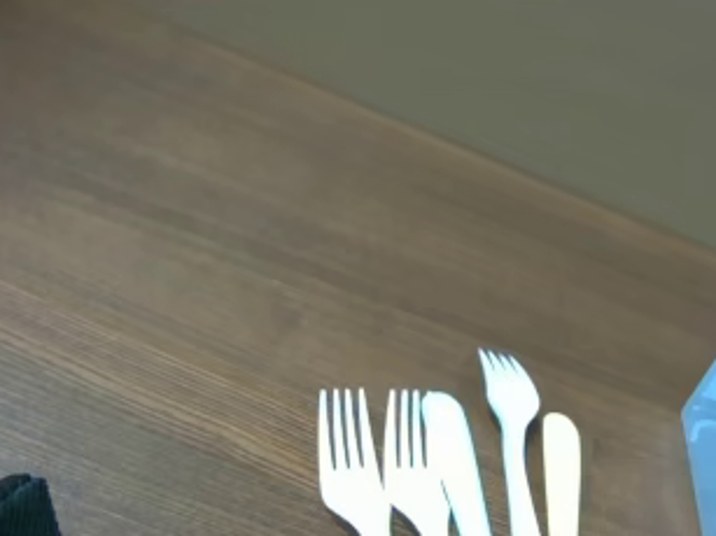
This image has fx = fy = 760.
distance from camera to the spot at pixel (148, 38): 60.0 centimeters.
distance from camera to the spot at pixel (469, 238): 50.1 centimeters.
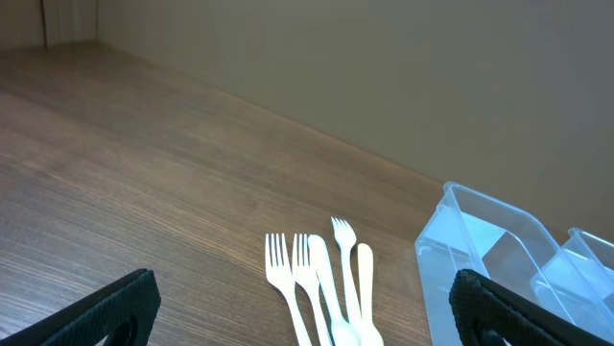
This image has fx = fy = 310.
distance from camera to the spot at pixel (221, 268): 29.2 centimeters.
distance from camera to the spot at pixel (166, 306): 24.7 centimeters.
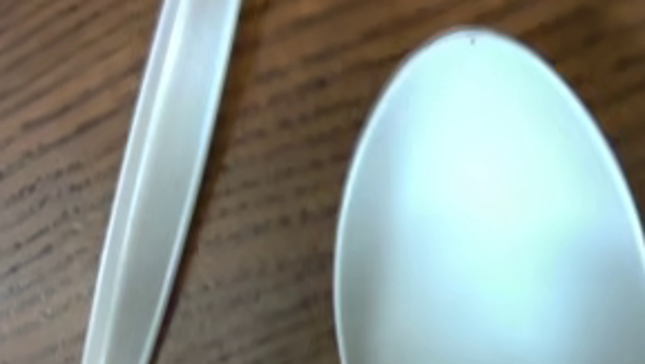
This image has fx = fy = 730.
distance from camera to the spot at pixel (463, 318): 8.4 centimeters.
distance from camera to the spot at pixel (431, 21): 9.3 centimeters.
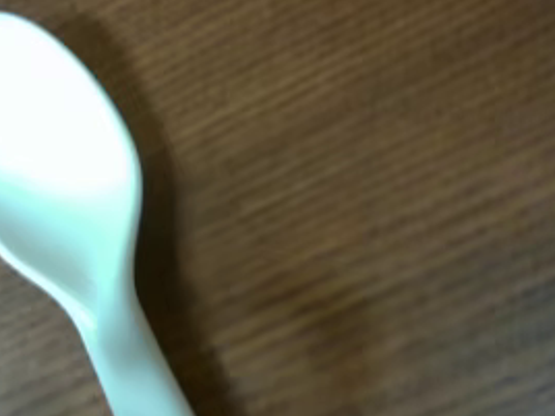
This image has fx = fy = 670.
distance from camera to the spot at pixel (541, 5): 13.6 centimeters.
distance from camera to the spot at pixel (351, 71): 13.6 centimeters.
